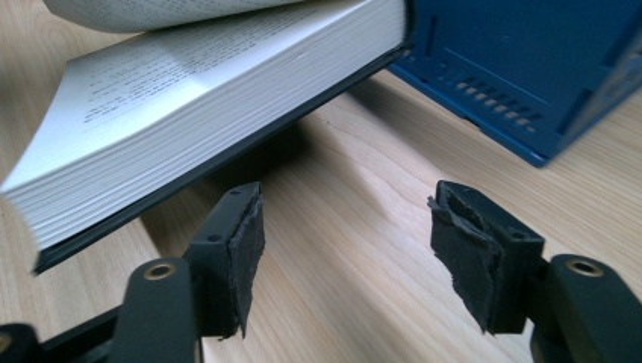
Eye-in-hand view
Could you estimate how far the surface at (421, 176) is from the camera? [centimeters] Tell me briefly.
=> Its depth is about 17.2 centimeters.
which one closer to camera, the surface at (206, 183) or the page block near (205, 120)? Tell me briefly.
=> It's the page block near (205, 120).
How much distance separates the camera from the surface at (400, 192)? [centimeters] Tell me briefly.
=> The camera is 16.8 centimeters from the surface at (400, 192).
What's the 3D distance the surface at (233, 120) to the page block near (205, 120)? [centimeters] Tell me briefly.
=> That's roughly 1.0 centimeters.
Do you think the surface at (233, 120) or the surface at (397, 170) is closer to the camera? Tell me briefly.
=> Looks like the surface at (233, 120).
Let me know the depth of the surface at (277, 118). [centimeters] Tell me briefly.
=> Roughly 12.8 centimeters.
